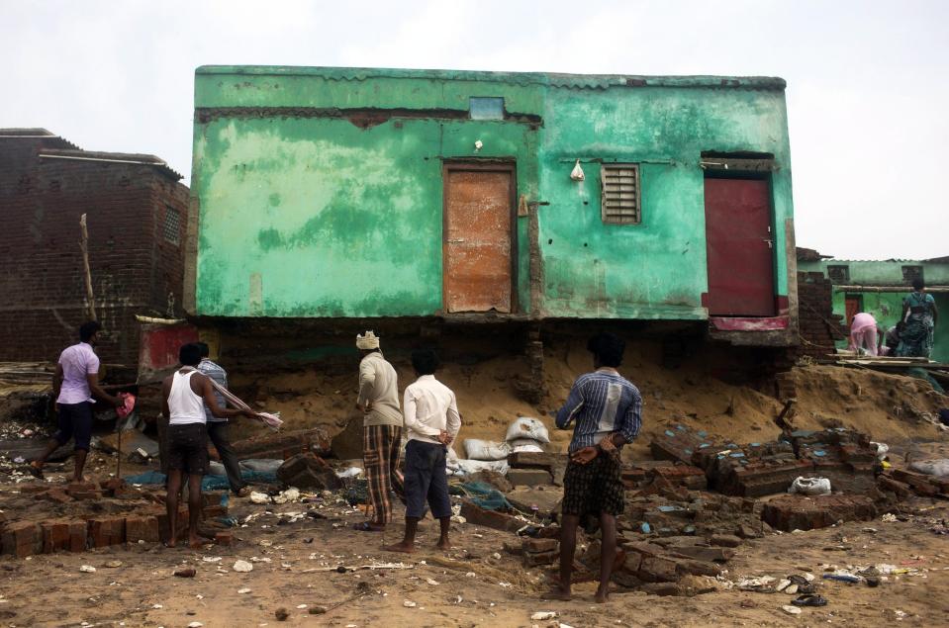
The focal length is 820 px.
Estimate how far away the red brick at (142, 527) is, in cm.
613.3
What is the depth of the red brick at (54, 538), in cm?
574.2
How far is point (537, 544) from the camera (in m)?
6.160
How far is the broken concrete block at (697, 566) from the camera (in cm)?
553.9
